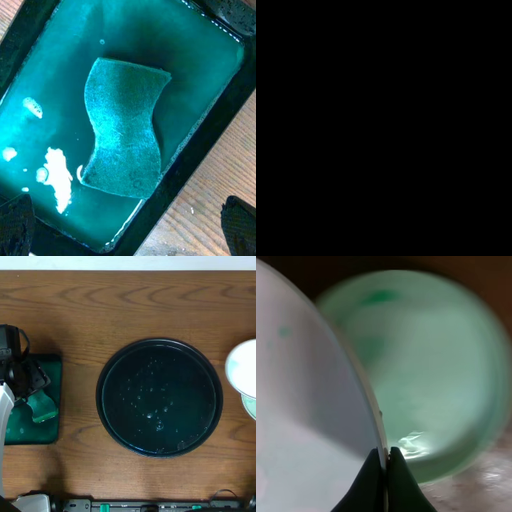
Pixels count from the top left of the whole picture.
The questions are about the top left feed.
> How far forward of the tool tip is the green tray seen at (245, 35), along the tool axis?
Around 0.160 m to go.
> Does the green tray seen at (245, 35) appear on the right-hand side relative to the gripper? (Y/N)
Y
